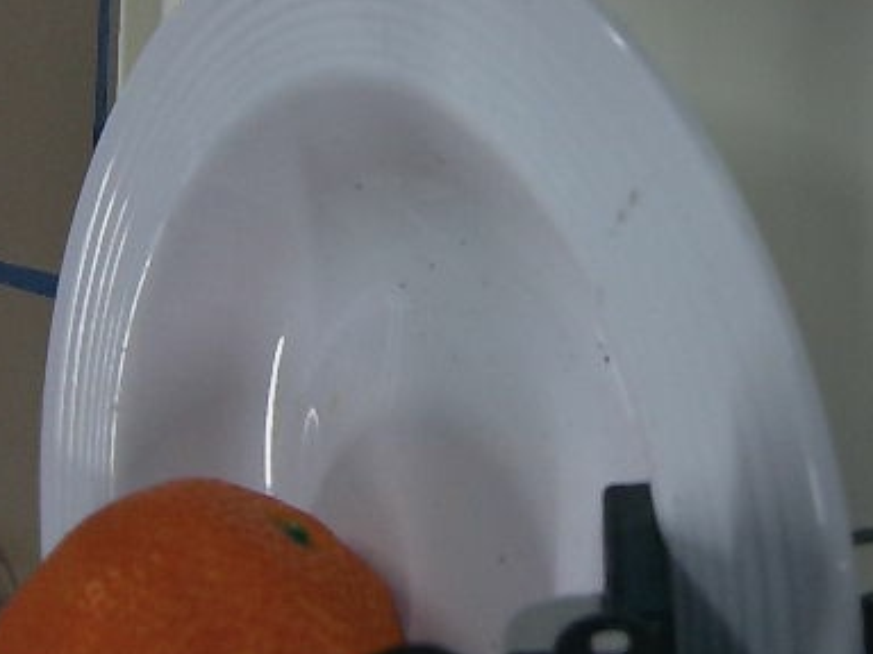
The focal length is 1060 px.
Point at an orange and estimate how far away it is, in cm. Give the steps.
Pixel: (194, 598)
Edge pixels: (12, 598), (389, 598)
Span in the image = 389 - 12 = 377 px
True span ≈ 6.0 cm
Distance from the camera = focal length × true span / span in the image = 1060 × 6.0 / 377 = 16.9 cm
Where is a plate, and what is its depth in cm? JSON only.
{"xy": [417, 273], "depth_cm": 20.1}
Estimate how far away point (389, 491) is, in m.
0.212
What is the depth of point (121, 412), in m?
0.242
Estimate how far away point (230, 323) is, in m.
0.235
